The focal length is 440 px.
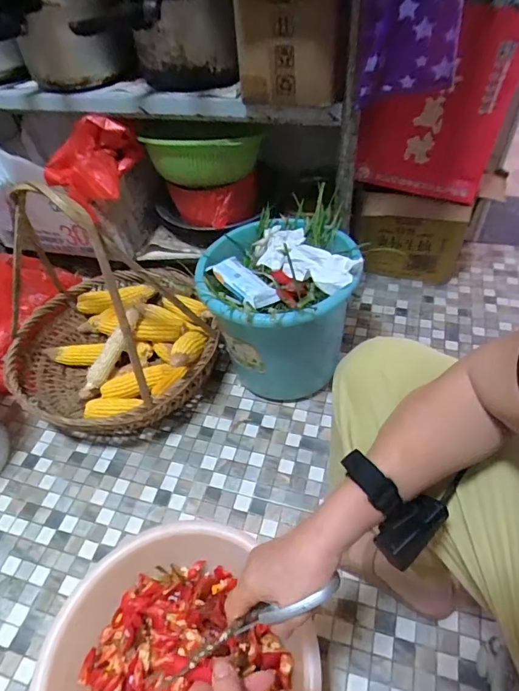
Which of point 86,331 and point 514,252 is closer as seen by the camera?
point 86,331

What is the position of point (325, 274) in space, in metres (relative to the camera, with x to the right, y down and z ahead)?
(0.113, -0.121, 0.747)

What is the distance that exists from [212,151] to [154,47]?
0.676ft

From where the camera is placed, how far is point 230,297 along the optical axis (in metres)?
0.79

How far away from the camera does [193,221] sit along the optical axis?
114.1 cm

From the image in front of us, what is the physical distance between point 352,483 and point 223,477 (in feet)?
1.58

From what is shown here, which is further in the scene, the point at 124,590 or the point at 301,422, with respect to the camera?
the point at 301,422

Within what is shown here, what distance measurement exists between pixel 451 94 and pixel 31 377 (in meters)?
1.05

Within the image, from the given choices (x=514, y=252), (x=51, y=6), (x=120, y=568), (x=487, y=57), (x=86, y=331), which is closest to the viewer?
(x=120, y=568)

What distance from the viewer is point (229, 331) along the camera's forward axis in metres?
0.79

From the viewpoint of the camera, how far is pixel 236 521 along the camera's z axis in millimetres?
774

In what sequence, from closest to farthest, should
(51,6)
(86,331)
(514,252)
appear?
1. (51,6)
2. (86,331)
3. (514,252)

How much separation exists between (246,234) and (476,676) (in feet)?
2.66

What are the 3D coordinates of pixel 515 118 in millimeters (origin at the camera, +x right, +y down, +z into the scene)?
(588, -522, 1001)

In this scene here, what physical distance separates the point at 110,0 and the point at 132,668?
3.289ft

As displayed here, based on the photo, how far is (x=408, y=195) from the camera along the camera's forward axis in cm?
96.6

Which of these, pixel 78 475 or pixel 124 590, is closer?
pixel 124 590

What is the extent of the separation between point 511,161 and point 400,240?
625 millimetres

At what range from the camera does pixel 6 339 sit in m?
0.93

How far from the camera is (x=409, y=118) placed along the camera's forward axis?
89.1 centimetres

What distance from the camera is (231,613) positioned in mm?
400

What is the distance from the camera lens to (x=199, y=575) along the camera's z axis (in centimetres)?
68.6

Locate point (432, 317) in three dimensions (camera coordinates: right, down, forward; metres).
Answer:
(0.420, -0.067, 1.057)
